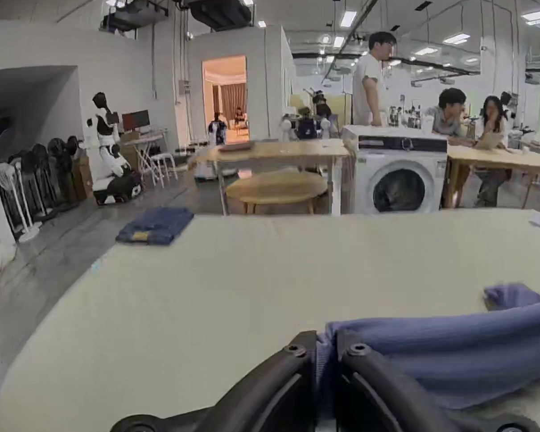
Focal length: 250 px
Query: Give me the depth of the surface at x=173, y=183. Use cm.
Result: 392.8 cm
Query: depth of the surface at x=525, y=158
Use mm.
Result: 1302 mm
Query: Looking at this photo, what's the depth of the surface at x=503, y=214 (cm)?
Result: 82.1 cm
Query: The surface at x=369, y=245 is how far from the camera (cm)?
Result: 74.4 cm
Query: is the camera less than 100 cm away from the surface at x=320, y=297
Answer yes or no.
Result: yes
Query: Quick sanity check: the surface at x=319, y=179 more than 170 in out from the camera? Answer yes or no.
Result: no
